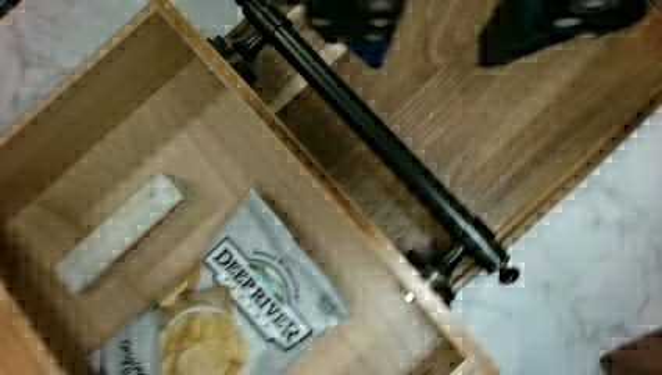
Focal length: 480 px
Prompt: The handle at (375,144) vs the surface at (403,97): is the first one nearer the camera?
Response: Yes.

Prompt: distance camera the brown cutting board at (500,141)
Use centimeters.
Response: Around 41.8 cm.

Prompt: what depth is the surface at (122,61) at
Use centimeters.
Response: Around 37.2 cm.

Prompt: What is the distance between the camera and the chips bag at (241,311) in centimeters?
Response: Around 36.8 cm.

